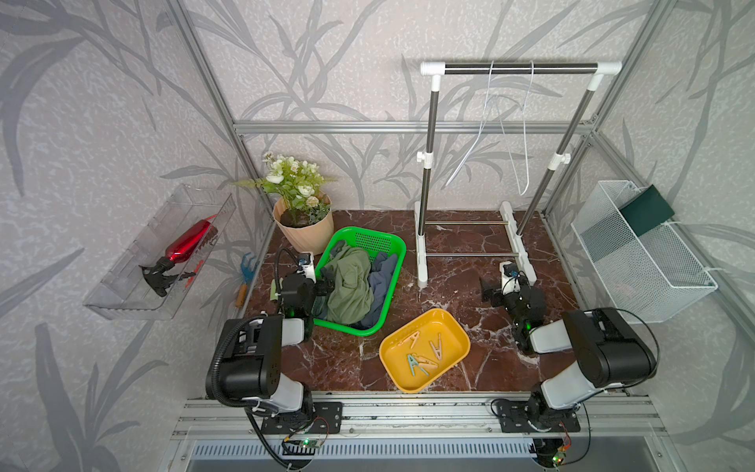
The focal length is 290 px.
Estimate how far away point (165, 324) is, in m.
0.719
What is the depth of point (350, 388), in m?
0.802
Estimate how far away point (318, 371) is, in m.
0.831
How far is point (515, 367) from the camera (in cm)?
83.3
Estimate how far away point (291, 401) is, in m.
0.608
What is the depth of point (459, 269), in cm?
105.0
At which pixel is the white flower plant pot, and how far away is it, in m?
(302, 207), 0.995 m
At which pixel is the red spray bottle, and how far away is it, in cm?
(192, 240), 68.1 cm
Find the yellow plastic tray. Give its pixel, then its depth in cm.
(425, 345), 86.4 cm
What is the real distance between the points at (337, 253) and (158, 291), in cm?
47.7
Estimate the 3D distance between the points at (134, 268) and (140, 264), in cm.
1.2
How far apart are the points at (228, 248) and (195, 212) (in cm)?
19.1
